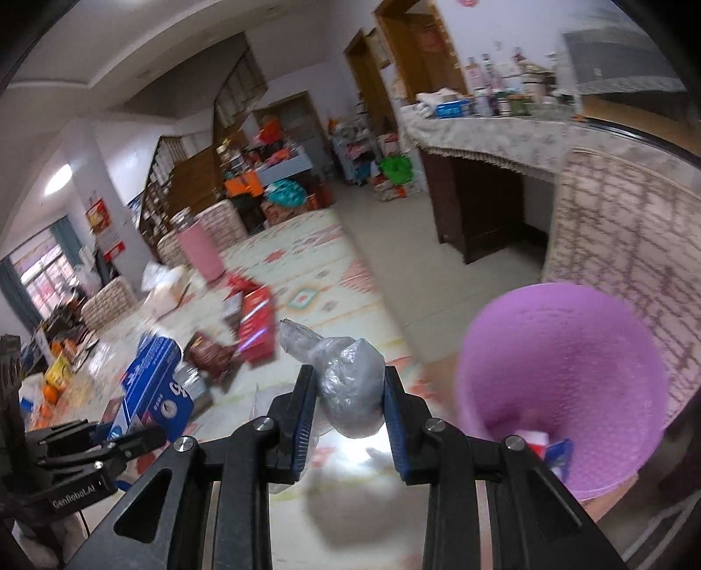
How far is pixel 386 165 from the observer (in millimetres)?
2726

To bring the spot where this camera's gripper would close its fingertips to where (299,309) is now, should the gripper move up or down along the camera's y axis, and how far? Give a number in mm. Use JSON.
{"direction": "up", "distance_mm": 27}

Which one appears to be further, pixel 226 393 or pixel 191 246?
pixel 191 246

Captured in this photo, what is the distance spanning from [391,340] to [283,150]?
3073 millimetres

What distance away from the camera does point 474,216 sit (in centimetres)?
136.6

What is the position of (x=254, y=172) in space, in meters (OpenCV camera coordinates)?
(-0.998, -1.416, 2.574)

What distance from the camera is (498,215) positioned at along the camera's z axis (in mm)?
1385

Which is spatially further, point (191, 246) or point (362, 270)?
point (191, 246)

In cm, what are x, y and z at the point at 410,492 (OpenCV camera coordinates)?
(4.4, 13.0, 14.8)

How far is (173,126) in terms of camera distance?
11.945 feet

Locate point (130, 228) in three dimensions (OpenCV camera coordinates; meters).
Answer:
(-2.453, -0.847, 2.256)

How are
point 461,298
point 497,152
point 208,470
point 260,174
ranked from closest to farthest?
point 208,470 → point 497,152 → point 461,298 → point 260,174

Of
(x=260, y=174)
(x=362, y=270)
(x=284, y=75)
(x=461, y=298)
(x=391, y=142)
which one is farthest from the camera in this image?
(x=284, y=75)

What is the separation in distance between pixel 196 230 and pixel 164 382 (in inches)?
18.67

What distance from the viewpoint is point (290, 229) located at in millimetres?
673

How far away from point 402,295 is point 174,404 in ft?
4.744

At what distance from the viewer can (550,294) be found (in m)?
0.220

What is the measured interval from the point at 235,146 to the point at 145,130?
308.1 cm

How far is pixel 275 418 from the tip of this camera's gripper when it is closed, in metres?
0.053

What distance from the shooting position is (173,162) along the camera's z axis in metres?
3.683

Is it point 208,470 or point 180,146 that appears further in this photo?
point 180,146

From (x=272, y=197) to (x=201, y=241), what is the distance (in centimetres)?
212.9

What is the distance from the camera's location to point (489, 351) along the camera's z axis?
0.774 feet

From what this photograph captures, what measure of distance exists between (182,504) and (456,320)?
4.369 feet

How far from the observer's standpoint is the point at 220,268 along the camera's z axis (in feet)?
1.945

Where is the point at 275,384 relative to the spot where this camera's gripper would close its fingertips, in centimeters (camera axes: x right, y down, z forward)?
(-7.7, 5.1, 14.4)

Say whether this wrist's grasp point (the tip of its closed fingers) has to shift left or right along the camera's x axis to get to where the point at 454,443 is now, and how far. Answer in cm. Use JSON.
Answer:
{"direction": "right", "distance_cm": 3.1}
